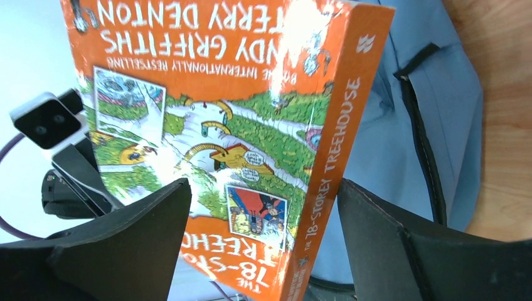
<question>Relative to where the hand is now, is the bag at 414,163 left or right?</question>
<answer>right</answer>
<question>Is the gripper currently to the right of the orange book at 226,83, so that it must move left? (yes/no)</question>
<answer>yes</answer>
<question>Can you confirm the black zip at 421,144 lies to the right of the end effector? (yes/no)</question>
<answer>yes</answer>
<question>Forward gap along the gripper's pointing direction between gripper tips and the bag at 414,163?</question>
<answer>8.0 centimetres</answer>
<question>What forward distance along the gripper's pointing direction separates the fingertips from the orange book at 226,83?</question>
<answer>1.6 centimetres</answer>
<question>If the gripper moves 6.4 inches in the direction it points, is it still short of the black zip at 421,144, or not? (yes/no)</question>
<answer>no</answer>
